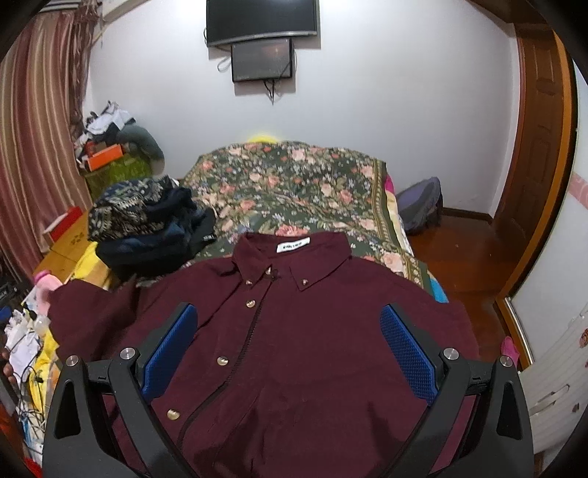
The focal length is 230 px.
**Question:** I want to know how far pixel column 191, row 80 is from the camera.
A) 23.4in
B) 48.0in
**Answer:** B

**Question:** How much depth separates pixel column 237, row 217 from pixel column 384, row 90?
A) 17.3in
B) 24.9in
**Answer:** B

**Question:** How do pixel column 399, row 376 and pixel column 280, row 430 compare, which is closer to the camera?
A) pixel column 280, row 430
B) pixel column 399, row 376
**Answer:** A

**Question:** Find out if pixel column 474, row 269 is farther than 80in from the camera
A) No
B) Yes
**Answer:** A

